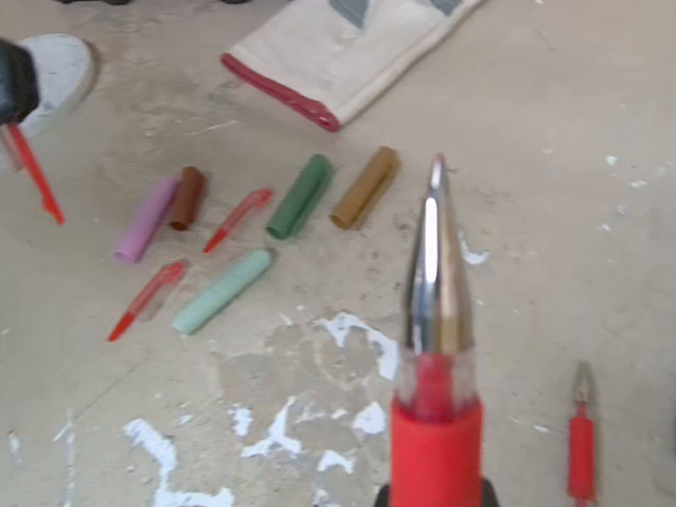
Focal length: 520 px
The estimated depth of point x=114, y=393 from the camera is 29 centimetres.
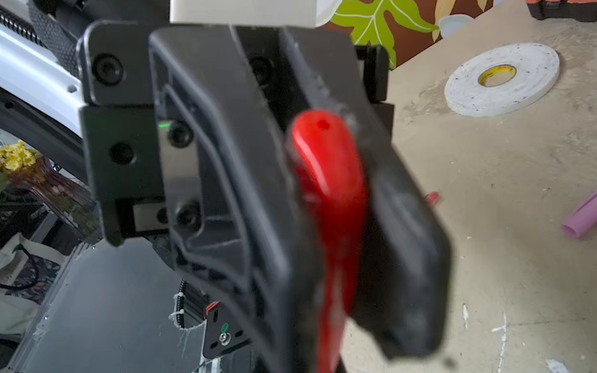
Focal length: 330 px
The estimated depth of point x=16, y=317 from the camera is 140 centimetres.
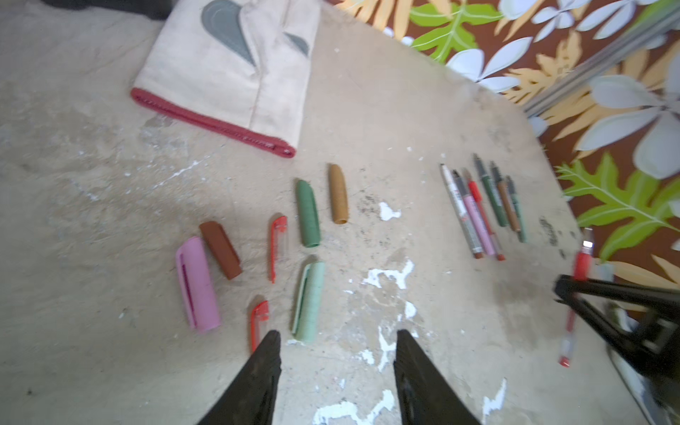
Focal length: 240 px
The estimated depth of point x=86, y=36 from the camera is 18 centimetres.
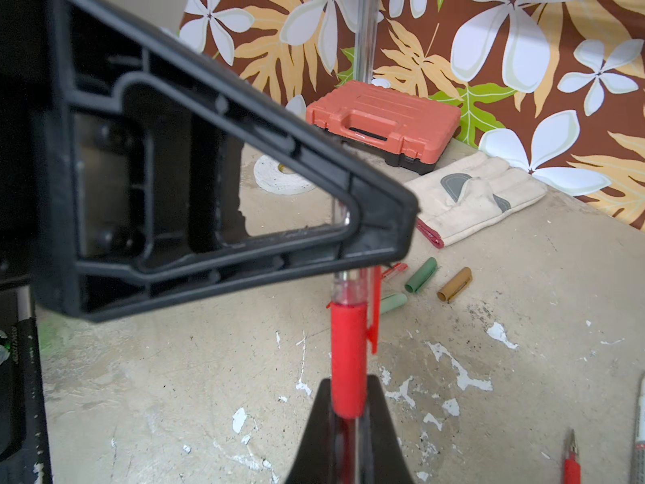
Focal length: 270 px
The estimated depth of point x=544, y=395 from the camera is 24 centimetres.
